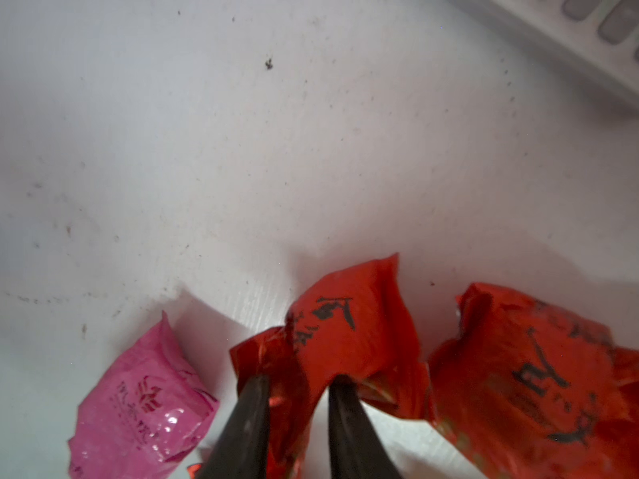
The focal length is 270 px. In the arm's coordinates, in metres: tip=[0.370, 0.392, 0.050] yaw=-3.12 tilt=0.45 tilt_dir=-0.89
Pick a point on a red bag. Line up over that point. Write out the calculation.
Red bag: pixel (348, 331)
Where the gripper would land: (307, 392)
Gap right in the image ≈ 0.015 m
Gap up in the image ≈ 0.024 m
Image right, in the arm's axes = (cos(yaw), sin(yaw)) = (cos(-3.12), sin(-3.12)) = (-1.000, -0.022)
Image up, in the arm's axes = (-sin(yaw), cos(yaw)) = (0.022, -1.000)
Move = gap right × image right + gap up × image up = 0.015 × (-1.000, -0.022) + 0.024 × (0.022, -1.000) = (-0.014, -0.024) m
New position = tip + move = (0.370, 0.392) + (-0.014, -0.024) = (0.356, 0.368) m
Distance to move = √((-0.014)² + (-0.024)²) = 0.028 m
Lined up already (within 0.02 m)? 0.028 ≥ 0.02, so no
